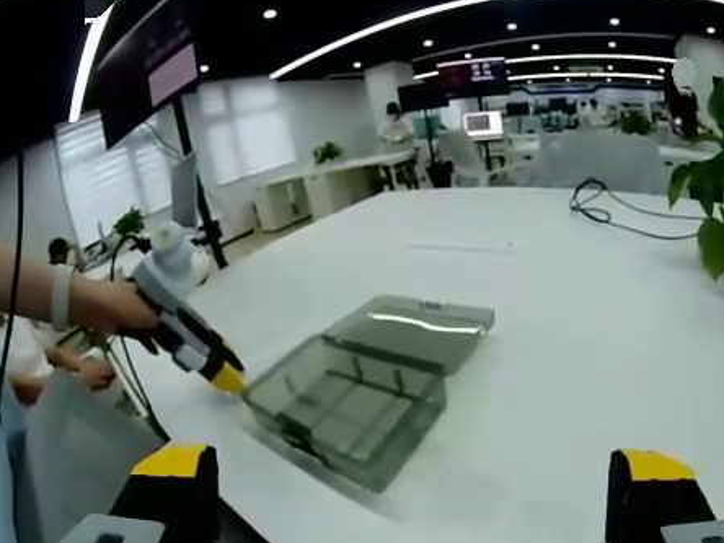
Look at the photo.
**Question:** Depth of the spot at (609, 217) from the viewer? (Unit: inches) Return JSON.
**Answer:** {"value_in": 26.0}

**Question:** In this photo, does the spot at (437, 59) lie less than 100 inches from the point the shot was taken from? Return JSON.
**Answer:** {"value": false}

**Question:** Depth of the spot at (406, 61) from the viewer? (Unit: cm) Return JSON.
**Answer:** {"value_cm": 540.7}

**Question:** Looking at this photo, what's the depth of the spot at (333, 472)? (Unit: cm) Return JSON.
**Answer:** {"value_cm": 25.4}

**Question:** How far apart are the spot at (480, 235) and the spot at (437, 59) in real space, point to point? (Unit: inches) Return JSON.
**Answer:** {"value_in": 230.7}

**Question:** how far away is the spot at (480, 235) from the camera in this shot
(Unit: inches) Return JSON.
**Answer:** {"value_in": 27.8}

